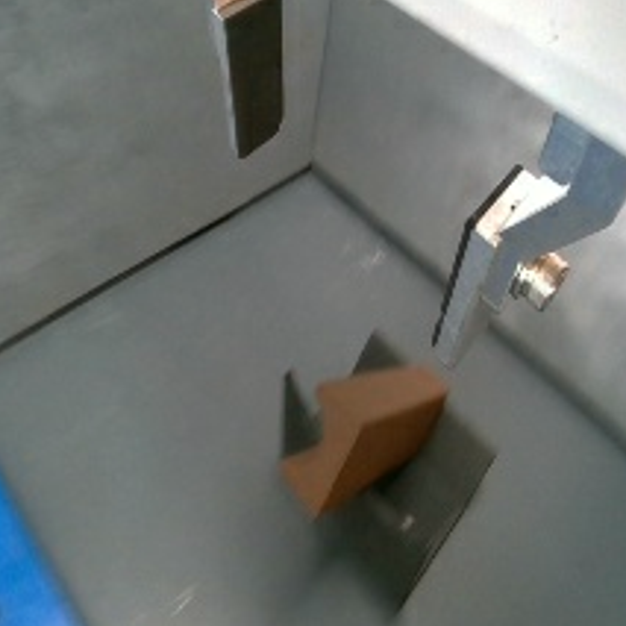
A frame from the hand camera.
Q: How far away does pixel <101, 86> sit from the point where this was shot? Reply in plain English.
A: Its depth is about 431 millimetres.
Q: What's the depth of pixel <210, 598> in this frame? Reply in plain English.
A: 299 millimetres or so.
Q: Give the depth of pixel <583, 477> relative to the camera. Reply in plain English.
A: Roughly 370 millimetres.
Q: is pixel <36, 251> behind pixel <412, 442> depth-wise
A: yes
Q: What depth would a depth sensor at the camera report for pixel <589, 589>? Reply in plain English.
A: Roughly 322 millimetres.
